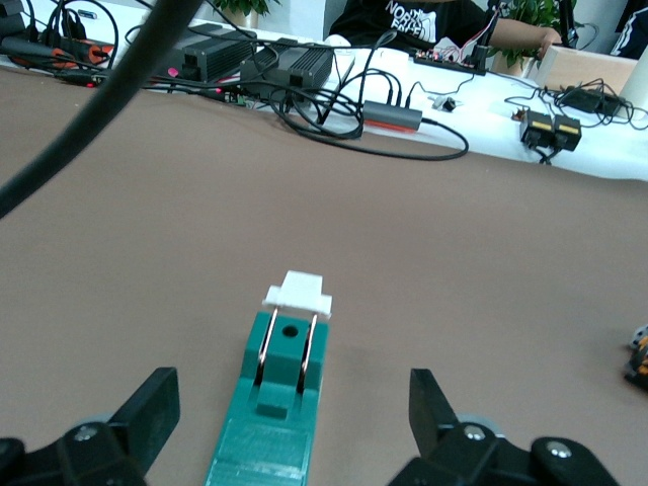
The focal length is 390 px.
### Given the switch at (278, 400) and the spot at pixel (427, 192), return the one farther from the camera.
spot at pixel (427, 192)

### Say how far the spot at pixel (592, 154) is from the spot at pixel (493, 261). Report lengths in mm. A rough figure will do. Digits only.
466

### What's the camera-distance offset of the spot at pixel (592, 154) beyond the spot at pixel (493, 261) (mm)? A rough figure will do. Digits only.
306

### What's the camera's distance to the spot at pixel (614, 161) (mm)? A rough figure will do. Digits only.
658

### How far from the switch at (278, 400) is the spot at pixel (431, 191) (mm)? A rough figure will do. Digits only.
341

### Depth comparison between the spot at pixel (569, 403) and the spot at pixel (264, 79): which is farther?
spot at pixel (264, 79)

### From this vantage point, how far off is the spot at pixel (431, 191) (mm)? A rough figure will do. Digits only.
464

